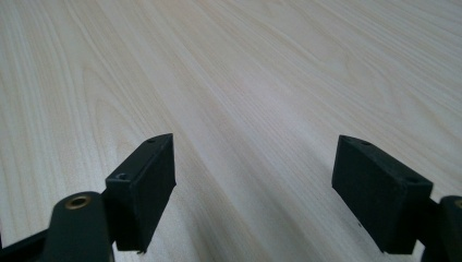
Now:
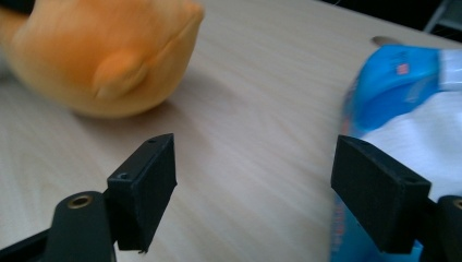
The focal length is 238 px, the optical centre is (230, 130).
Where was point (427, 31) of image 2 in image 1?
out of view
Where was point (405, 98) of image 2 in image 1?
out of view
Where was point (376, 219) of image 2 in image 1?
on the gripper
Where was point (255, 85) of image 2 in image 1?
[375, 53]
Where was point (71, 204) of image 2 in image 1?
on the gripper
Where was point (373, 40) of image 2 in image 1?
out of view
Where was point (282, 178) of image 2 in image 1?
hidden
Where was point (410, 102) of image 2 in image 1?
out of view
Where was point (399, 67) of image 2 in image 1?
out of view
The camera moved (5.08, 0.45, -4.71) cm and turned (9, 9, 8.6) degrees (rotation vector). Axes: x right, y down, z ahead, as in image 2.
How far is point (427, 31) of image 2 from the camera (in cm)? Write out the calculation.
Same point in image 1: out of view, so can't triangulate
Estimated depth: about 152.6 cm
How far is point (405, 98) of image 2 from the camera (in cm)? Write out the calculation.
Same point in image 1: out of view, so can't triangulate
Estimated depth: about 15.6 cm
